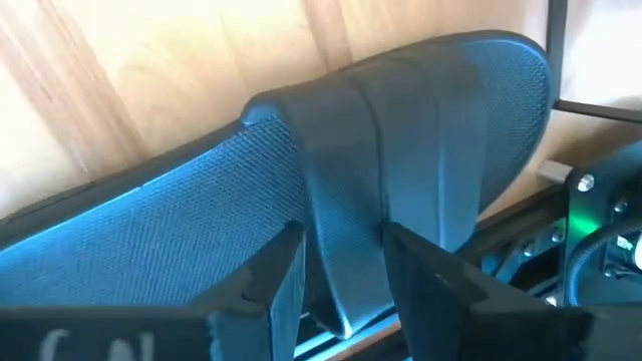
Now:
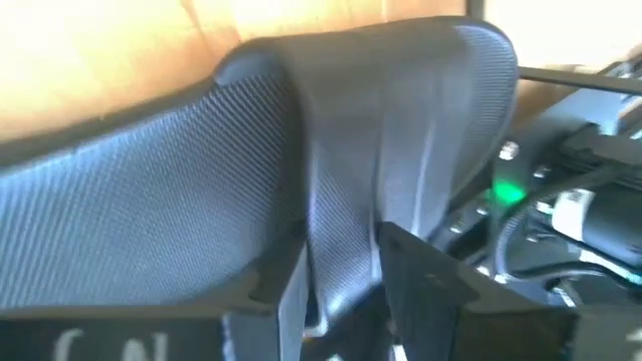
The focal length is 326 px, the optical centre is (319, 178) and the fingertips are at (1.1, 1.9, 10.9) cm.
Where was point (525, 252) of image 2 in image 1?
[601, 287]
